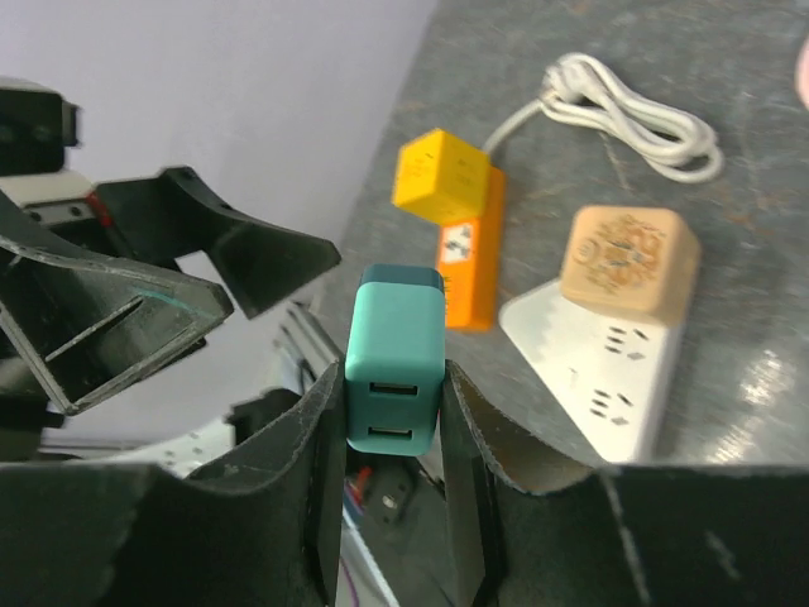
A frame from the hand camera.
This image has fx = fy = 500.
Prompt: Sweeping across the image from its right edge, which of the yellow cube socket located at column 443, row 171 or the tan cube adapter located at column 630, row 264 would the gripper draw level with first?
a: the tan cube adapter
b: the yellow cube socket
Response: a

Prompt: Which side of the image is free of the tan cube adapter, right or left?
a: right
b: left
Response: b

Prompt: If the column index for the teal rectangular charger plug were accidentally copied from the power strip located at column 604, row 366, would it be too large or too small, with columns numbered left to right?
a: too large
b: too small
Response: a

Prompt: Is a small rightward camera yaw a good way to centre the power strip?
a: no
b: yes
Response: b

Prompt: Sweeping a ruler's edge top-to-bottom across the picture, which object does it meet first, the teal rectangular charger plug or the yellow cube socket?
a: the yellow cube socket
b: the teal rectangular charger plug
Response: a

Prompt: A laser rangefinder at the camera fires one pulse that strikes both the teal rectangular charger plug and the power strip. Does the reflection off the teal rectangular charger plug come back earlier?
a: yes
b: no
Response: a

